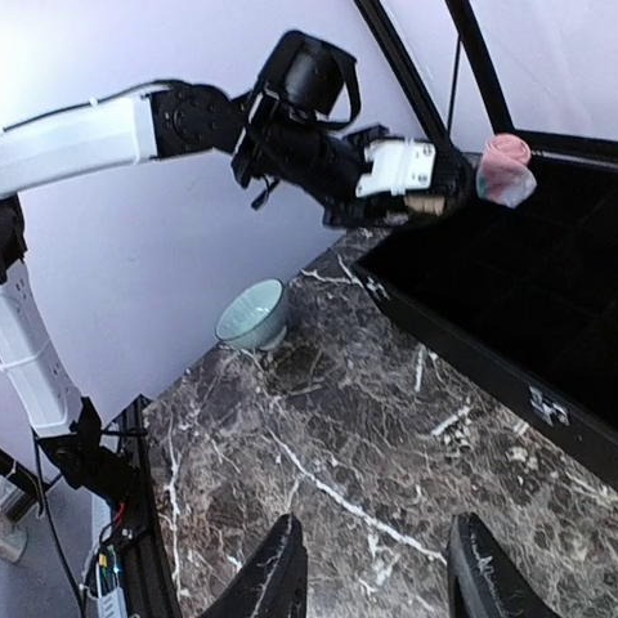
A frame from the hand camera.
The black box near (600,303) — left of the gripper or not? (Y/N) N
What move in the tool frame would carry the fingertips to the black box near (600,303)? right 16.9 cm / down 3.9 cm / forward 21.5 cm
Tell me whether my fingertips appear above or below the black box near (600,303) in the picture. below
